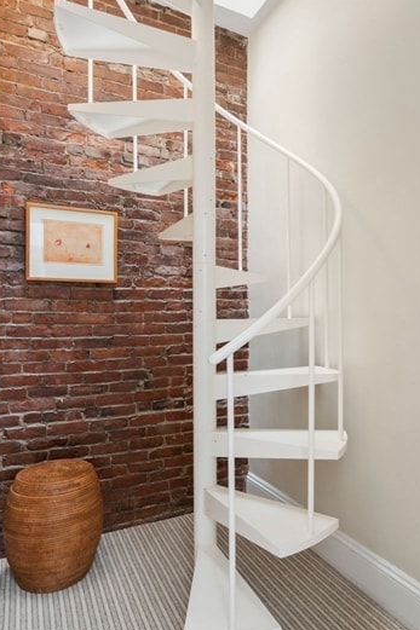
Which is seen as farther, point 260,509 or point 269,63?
point 269,63

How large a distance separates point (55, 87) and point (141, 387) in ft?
5.89

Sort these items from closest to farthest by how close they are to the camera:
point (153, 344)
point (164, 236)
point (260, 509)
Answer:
point (260, 509)
point (164, 236)
point (153, 344)

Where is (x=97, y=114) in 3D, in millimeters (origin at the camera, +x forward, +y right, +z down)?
(2078, -503, -906)

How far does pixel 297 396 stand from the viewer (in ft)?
8.76

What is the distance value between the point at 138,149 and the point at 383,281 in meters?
1.73

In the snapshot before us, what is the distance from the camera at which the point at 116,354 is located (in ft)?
8.98

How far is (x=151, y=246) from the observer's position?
282 centimetres

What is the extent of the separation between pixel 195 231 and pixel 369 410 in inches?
45.6

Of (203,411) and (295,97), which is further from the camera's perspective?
(295,97)

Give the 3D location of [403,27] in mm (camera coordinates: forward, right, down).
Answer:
(1899, 839, -1242)

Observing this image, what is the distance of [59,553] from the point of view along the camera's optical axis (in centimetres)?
206

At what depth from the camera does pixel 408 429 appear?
6.01 ft

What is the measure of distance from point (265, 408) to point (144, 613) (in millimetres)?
1425

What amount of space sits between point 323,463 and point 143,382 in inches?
46.6

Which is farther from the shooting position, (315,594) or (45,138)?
(45,138)

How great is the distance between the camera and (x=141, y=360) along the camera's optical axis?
2.79 metres

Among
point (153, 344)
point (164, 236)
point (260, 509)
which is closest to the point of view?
point (260, 509)

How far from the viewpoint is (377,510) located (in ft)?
6.49

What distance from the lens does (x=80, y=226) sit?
2.62m

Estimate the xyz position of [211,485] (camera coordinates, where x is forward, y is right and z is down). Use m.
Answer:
(1.94, 0.01, 0.75)

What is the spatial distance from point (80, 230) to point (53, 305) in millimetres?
454

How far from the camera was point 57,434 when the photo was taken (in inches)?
101
